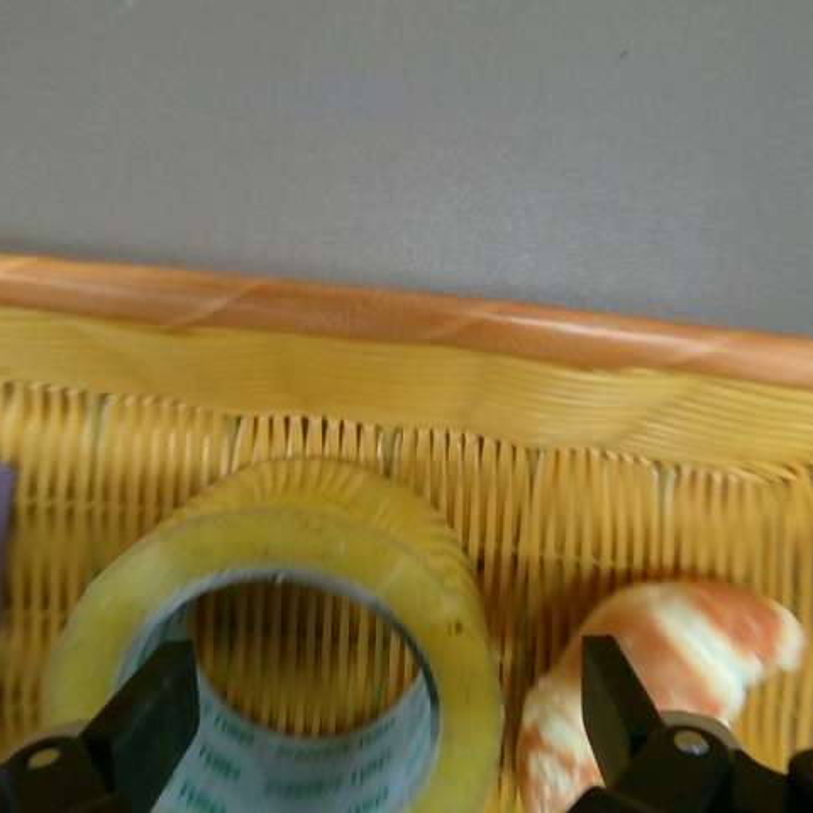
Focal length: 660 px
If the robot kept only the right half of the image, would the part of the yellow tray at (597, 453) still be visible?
yes
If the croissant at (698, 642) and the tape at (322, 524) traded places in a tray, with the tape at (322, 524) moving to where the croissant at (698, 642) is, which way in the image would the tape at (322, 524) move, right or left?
right
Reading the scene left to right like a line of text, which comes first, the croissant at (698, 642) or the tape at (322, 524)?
the tape
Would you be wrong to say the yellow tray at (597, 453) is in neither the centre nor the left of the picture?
no
